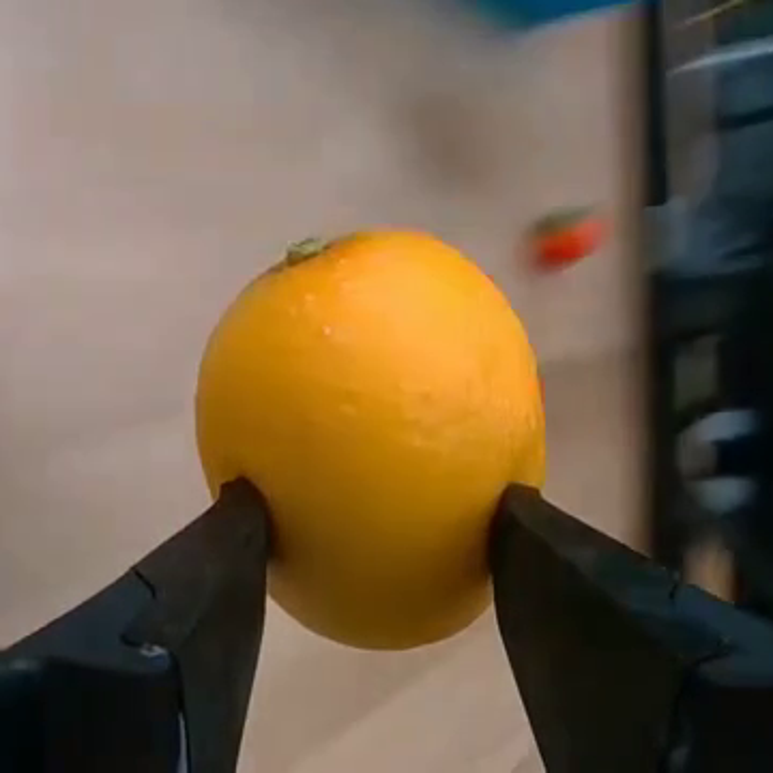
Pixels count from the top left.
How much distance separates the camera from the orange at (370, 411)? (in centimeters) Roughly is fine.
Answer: ~9 centimeters
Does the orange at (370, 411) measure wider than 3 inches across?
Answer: No
